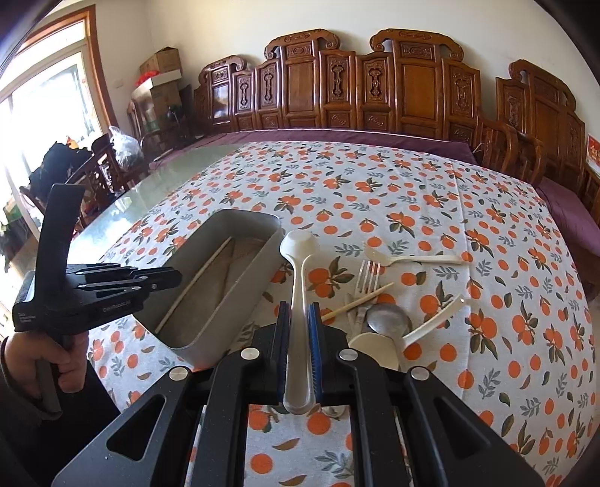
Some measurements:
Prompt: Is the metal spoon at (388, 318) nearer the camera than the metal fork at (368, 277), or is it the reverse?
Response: metal spoon

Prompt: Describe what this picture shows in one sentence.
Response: A black gripper holds a white spoon above a table with a fruit-patterned tablecloth, a grey tray and assorted utensils, with carved wooden seating behind.

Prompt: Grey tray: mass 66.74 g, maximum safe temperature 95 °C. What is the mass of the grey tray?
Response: 66.74 g

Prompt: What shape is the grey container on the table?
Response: Rectangular with rounded corners

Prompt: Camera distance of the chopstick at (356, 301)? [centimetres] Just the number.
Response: 24.8

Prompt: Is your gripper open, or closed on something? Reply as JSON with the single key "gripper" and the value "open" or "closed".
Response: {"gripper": "closed"}

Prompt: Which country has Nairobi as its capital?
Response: Kenya

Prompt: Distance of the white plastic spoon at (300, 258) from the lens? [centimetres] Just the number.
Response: 15.8

